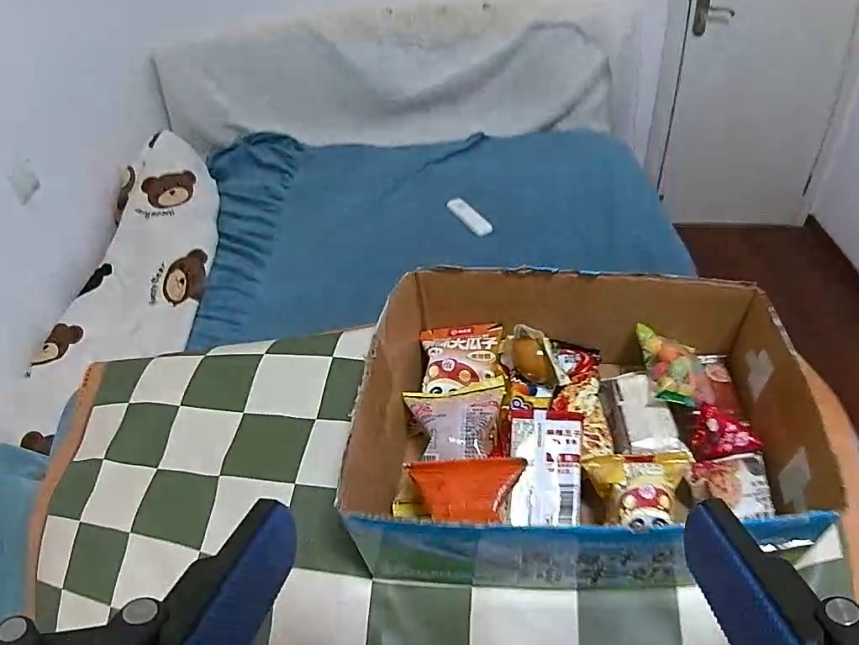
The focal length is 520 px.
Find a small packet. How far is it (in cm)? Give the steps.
Location: (458, 356)
Endpoints: (425, 360), (497, 357)
Size in the image = √((497 − 425)² + (360 − 357)²) = 72 px
True size ≈ 6.4 cm
Distance from the camera = focal length × true size / size in the image = 520 × 6.4 / 72 = 46.2 cm
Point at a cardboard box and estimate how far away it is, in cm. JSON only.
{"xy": [710, 314], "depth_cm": 46.0}
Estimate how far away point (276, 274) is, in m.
1.118
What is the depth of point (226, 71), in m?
1.286
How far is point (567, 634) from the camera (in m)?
0.330
